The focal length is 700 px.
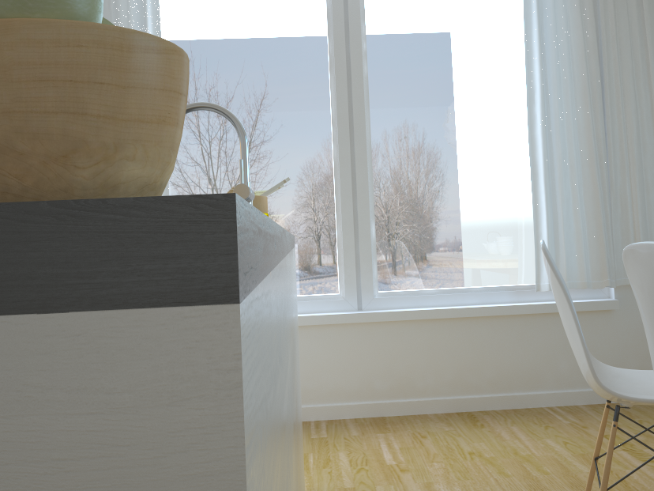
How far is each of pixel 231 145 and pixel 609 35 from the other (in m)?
2.11

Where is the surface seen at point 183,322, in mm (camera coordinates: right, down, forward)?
(-51, 27, 252)

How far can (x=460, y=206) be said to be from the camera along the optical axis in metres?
3.80

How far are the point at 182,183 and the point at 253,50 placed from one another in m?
0.82

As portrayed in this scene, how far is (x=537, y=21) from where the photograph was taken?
12.0 feet

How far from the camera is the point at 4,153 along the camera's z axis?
1.59 ft

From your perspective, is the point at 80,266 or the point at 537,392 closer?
the point at 80,266

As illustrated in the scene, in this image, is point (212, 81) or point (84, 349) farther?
point (212, 81)

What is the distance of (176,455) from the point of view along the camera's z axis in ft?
0.83

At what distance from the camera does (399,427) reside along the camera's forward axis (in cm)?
348

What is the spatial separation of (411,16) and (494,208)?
1154mm

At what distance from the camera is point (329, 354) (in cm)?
369

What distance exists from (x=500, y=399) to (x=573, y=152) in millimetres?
1348

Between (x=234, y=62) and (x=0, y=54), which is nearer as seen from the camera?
(x=0, y=54)

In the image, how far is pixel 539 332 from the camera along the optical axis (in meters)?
3.73

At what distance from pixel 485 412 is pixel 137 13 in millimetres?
2758

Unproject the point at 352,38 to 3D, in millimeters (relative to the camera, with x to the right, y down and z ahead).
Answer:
(140, -1125, 3740)

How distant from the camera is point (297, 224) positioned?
377cm

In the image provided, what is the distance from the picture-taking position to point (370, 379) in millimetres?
3698

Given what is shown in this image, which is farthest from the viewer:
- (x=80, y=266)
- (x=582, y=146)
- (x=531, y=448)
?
(x=582, y=146)

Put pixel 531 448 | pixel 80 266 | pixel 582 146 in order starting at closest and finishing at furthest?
pixel 80 266, pixel 531 448, pixel 582 146

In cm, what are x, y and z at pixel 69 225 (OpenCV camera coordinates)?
(-9, -1, 25)

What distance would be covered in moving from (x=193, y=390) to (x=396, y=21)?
3780mm
